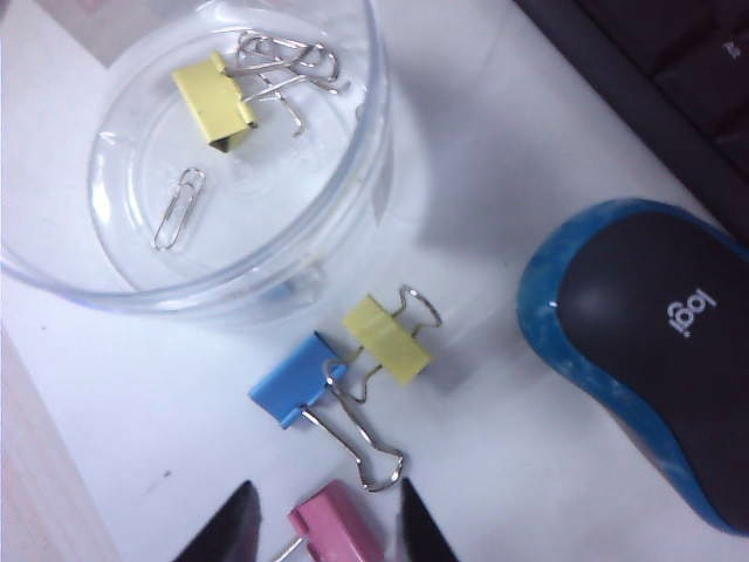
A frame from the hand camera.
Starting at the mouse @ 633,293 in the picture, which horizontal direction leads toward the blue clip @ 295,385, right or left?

Left.

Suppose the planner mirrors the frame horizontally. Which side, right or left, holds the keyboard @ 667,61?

Left.

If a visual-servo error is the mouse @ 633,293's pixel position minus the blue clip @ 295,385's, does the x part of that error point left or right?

Right.

